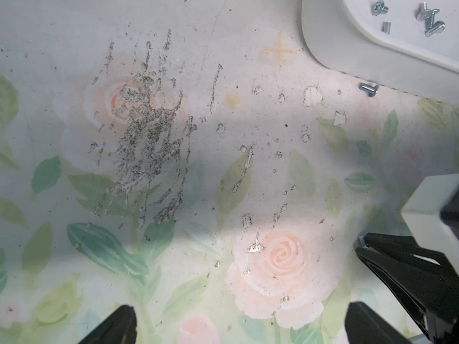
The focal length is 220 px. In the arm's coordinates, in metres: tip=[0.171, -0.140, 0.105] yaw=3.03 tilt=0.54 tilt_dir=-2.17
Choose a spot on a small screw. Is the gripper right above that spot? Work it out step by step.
Small screw: pixel (372, 89)
Going straight down, the gripper lands at: (211, 242)
Offset right in the picture ≈ 0.162 m
Offset up in the picture ≈ 0.136 m
Picture right, in the arm's axes = (cos(yaw), sin(yaw)) = (cos(3.03), sin(3.03)) = (-0.994, 0.111)
Picture up, in the arm's axes = (-sin(yaw), cos(yaw)) = (-0.111, -0.994)
Move = offset right × picture right + offset up × picture up = 0.162 × (-0.994, 0.111) + 0.136 × (-0.111, -0.994) = (-0.176, -0.117) m
New position = tip + move = (0.171, -0.140) + (-0.176, -0.117) = (-0.005, -0.257) m
Length of the move = √((-0.176)² + (-0.117)²) = 0.211 m
Lined up (within 0.02 m)? 0.211 ≥ 0.02, so no
